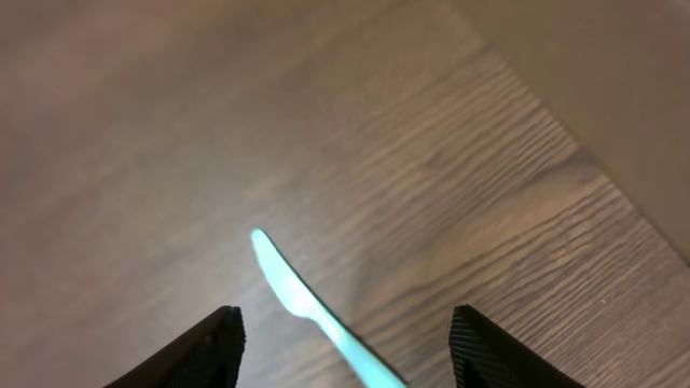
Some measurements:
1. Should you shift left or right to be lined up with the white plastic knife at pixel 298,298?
Left.
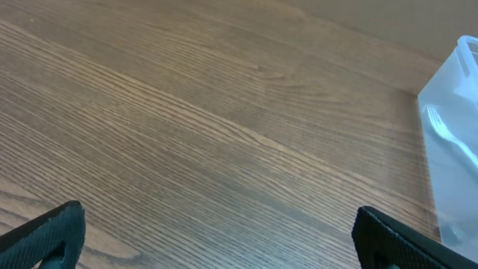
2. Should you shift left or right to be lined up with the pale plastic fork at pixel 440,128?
Right.
